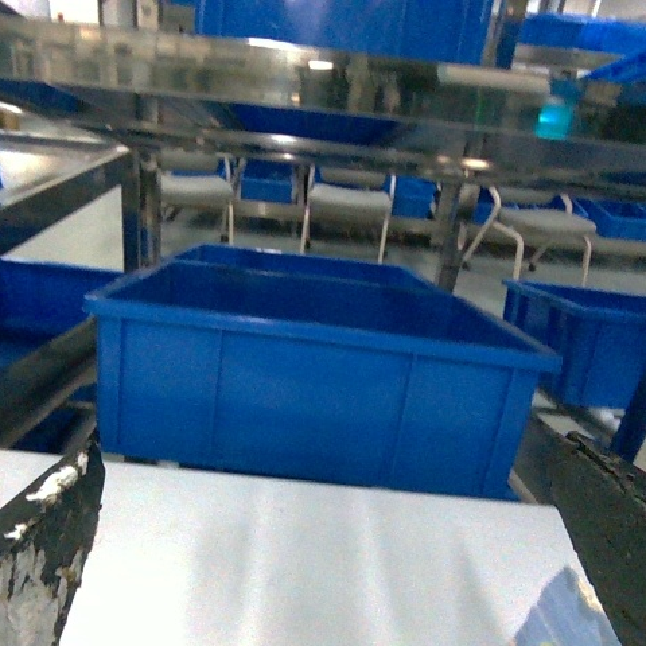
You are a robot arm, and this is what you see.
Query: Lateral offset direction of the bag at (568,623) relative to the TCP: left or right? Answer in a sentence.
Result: To center on the bag at (568,623), the arm must translate right.
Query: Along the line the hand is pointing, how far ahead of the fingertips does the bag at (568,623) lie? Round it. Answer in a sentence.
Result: Along the gripper's pointing direction, the bag at (568,623) lies ahead of the fingertips by 6cm.
